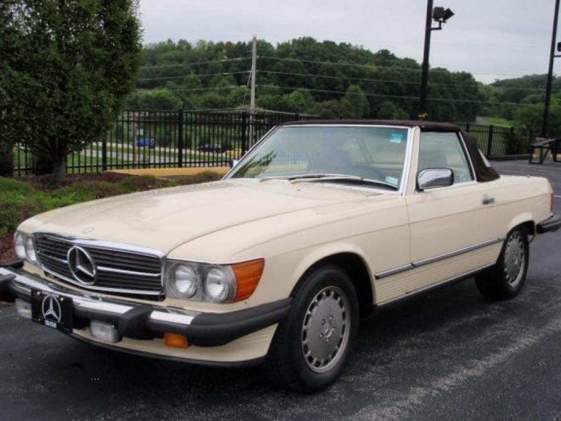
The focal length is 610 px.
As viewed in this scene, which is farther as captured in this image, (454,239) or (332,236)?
(454,239)

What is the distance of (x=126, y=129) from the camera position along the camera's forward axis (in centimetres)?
1470

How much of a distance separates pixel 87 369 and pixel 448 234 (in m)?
2.68

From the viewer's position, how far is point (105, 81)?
1077 cm

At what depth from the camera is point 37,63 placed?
10.0 metres

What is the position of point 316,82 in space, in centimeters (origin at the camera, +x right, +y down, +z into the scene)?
(413, -1462, 6990)

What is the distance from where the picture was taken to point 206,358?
3.06 meters

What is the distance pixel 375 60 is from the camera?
52441 mm

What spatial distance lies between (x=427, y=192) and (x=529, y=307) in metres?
1.85

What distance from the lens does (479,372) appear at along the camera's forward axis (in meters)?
3.93

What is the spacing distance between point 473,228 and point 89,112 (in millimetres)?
7570

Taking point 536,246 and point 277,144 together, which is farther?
point 536,246

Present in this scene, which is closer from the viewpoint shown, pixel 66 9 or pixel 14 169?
pixel 66 9

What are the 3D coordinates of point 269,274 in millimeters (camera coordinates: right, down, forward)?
(-55, 330, 3133)

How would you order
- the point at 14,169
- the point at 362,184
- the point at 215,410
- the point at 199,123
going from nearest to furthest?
the point at 215,410 < the point at 362,184 < the point at 14,169 < the point at 199,123

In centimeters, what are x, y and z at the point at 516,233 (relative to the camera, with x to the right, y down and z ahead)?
(218, 21, 562)

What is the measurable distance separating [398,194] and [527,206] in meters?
2.04

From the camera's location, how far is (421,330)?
189 inches

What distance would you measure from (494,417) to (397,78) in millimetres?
59549

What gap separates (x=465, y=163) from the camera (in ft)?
17.1

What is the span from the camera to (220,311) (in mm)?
3007

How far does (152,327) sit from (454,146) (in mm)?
3241

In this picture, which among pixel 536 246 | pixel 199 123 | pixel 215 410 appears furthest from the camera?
pixel 199 123
